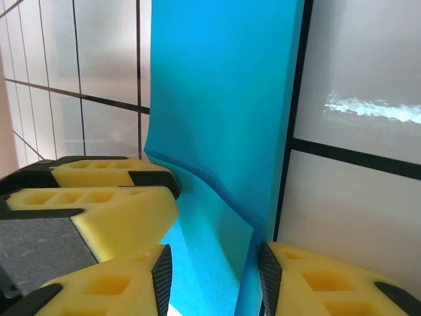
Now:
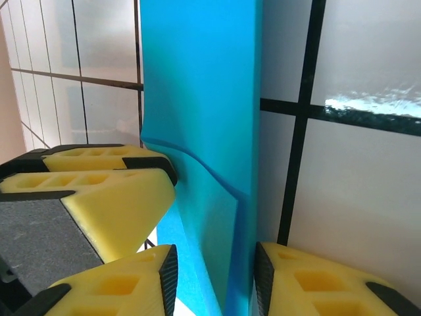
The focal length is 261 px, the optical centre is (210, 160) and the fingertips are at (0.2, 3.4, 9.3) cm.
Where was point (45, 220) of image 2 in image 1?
[53, 237]
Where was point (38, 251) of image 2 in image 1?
[45, 267]
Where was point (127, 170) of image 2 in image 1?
[132, 187]
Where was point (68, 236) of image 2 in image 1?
[76, 253]
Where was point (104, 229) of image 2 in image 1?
[111, 246]
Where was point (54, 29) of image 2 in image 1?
[54, 42]
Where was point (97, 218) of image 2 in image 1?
[104, 236]
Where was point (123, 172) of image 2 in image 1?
[128, 189]
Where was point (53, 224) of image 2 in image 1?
[61, 241]
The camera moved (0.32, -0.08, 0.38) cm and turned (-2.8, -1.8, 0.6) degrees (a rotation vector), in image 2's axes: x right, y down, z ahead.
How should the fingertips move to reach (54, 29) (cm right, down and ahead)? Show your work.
Same point in image 1: (54, 42)
Lens distortion: small
Without the rotation = (54, 42) rotated by (2.8, 1.8, -0.6) degrees = (60, 30)
Shift in x = 60 - 54 = 6 px, too small to triangulate
Depth ≈ 24.3 cm
Right of the camera ≈ -14.7 cm
Down from the camera ≈ -12.4 cm
Offset = (right, down, depth) - fingertips = (-14.7, -12.4, 24.3) - (0.2, 3.4, 9.3) = (-14.9, -15.8, 15.0) cm
Between the fingers? no
